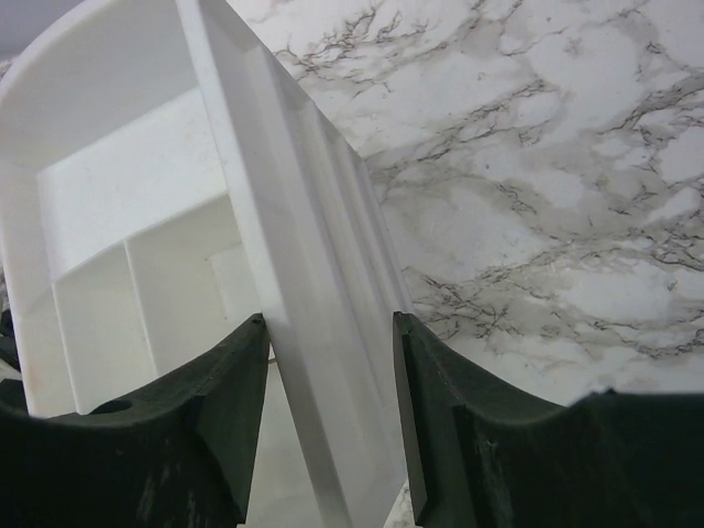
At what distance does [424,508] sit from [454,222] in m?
0.31

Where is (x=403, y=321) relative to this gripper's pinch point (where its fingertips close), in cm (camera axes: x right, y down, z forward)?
(2.1, -0.3, -1.5)

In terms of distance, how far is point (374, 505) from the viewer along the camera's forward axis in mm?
154

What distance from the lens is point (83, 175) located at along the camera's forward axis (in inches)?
9.75

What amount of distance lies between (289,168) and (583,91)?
30.6 cm

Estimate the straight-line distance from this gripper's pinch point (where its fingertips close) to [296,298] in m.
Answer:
0.02

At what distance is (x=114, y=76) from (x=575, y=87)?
0.35 meters

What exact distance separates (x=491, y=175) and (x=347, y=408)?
28.6cm

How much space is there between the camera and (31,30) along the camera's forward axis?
529 millimetres

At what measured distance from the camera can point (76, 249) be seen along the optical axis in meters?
0.24

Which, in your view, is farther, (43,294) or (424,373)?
(43,294)

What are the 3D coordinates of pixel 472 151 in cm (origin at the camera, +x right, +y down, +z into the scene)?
(10.5, -10.4, 38.6)

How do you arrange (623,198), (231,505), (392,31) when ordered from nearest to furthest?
(231,505) < (623,198) < (392,31)

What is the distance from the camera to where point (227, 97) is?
15.5cm

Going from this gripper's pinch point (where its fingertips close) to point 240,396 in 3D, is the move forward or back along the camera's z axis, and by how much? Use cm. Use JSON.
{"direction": "back", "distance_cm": 5.0}

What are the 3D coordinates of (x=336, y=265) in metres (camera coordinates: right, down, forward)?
(-0.009, -0.001, 0.193)

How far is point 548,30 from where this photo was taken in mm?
376

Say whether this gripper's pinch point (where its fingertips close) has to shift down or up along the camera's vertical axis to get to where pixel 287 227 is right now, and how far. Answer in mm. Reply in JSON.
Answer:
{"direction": "up", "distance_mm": 35}

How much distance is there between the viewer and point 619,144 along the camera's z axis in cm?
35.3

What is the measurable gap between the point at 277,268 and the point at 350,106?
12.66 inches

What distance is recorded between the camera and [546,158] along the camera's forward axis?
0.37 m

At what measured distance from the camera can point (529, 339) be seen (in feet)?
1.19

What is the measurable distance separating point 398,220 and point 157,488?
355mm

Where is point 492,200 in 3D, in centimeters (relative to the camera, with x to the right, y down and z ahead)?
(12.0, -5.8, 37.9)

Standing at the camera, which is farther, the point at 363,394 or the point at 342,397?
the point at 363,394

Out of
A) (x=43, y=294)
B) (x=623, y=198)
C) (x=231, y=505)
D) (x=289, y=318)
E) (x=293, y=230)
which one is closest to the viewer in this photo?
(x=231, y=505)

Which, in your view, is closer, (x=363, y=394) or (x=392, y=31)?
(x=363, y=394)
